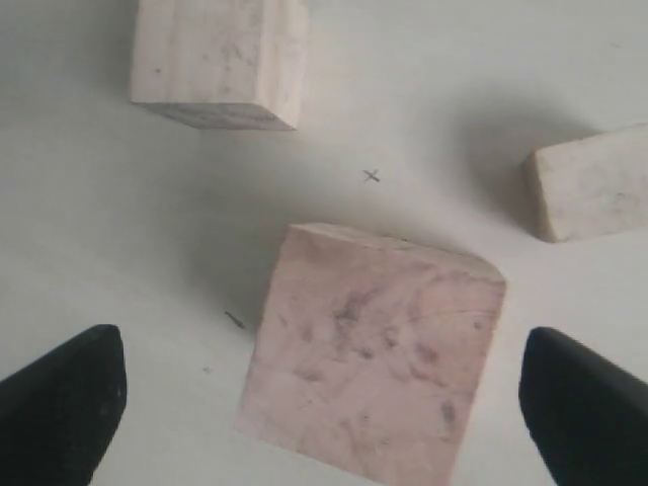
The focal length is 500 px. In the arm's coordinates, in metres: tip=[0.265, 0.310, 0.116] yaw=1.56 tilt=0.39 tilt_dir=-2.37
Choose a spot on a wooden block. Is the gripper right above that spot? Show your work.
Wooden block: pixel (377, 329)
Going straight down, the gripper lands at: (358, 309)
Offset right in the image ≈ 0.007 m
Offset up in the image ≈ -0.006 m
Image right, in the arm's axes = (cos(yaw), sin(yaw)) = (cos(1.56), sin(1.56)) = (0.011, 1.000)
Image up, in the arm's axes = (-sin(yaw), cos(yaw)) = (-1.000, 0.011)
Move = offset right × image right + offset up × image up = 0.007 × (0.011, 1.000) + (-0.006) × (-1.000, 0.011) = (0.006, 0.007) m
New position = tip + move = (0.265, 0.310) + (0.006, 0.007) = (0.271, 0.317) m
Distance to move = √(0.006² + 0.007²) = 0.009 m
Lined up (within 0.02 m)? 0.009 < 0.02, so yes
